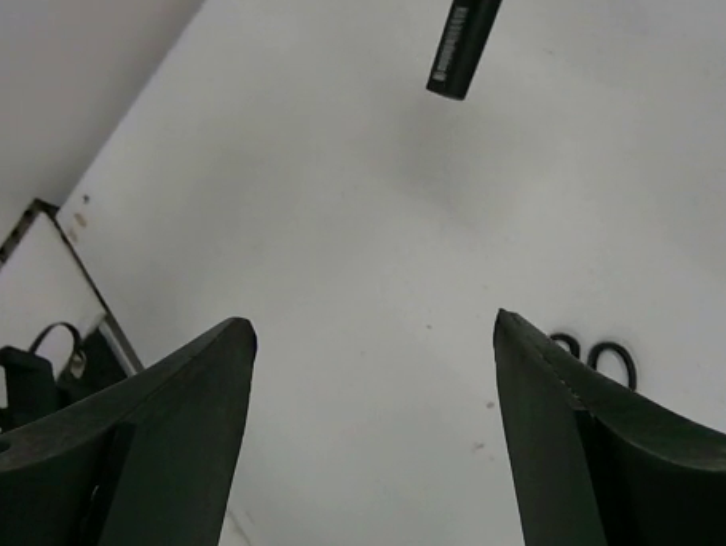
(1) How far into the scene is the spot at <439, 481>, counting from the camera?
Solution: roughly 0.416 metres
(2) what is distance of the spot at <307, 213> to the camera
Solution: roughly 0.532 metres
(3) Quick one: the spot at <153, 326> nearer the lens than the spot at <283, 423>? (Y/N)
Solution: N
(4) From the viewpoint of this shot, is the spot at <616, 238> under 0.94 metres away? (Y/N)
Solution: Y
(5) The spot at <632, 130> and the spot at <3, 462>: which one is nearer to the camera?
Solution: the spot at <3, 462>
